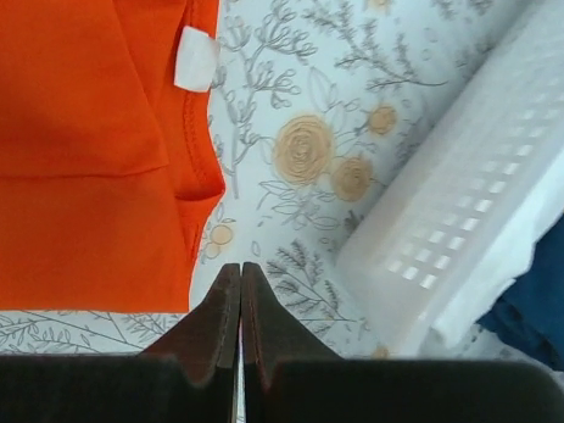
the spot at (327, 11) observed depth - 25.1 centimeters
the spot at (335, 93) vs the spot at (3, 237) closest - the spot at (3, 237)
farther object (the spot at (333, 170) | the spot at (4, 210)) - the spot at (333, 170)
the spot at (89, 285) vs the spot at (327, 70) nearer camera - the spot at (89, 285)
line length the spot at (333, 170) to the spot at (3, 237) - 17.7 centimeters
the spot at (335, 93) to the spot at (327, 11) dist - 4.3 centimeters
